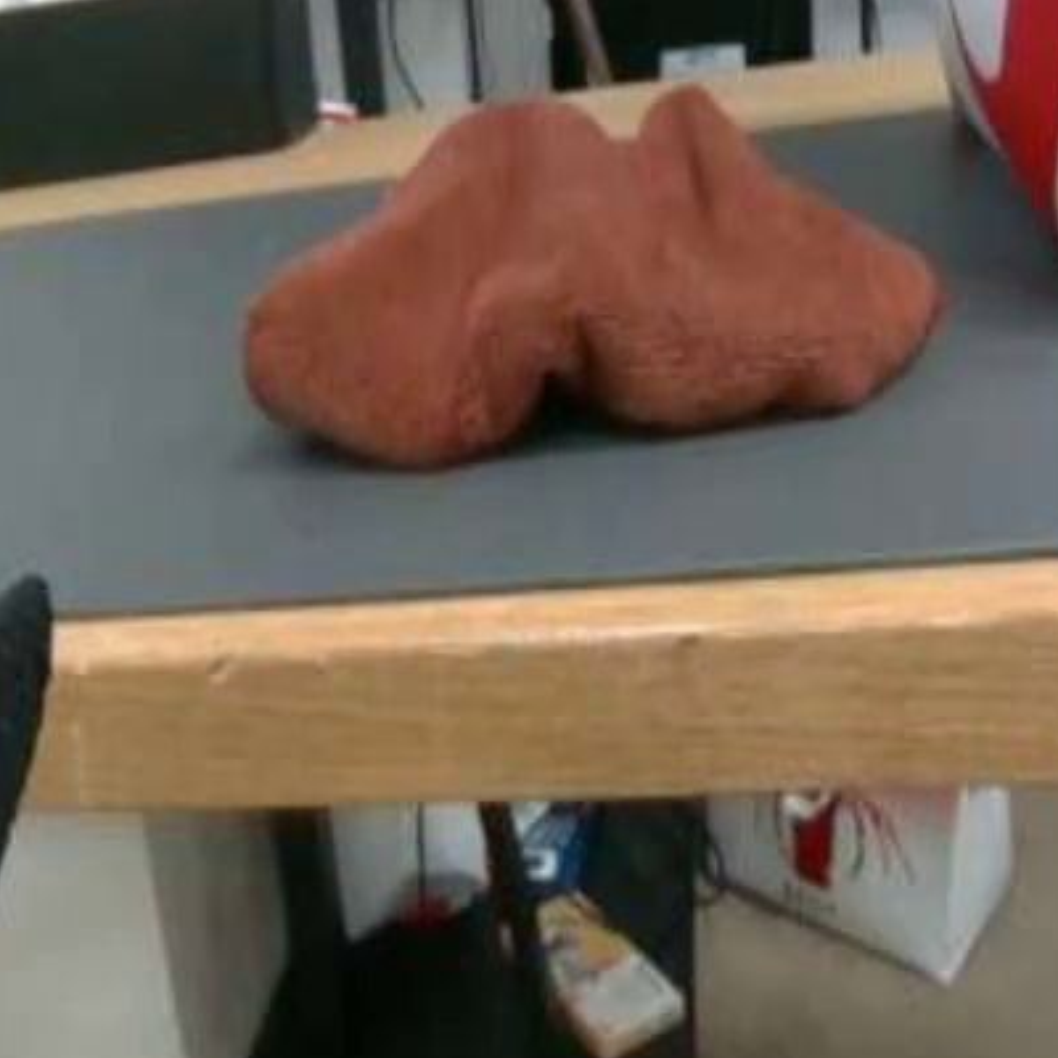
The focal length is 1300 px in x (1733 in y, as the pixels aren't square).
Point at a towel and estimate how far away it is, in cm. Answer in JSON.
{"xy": [593, 281], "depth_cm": 25.4}
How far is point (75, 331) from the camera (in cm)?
41.9
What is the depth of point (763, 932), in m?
1.403
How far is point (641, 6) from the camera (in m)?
2.616
